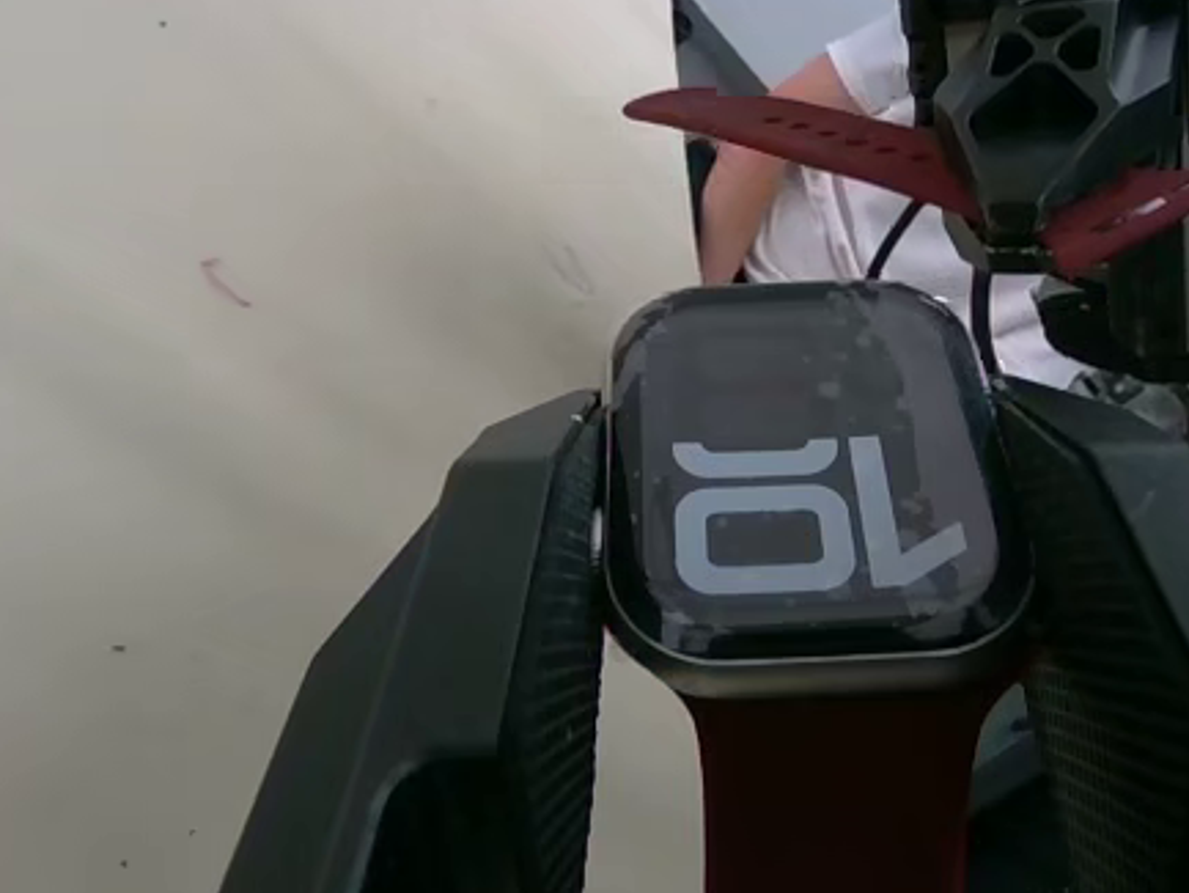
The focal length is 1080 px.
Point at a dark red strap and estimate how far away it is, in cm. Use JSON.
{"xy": [836, 798], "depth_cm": 8.1}
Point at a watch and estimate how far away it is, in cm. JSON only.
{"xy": [816, 561], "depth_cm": 8.2}
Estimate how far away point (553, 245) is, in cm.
27.8
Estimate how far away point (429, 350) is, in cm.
21.2
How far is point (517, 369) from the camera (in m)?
0.23
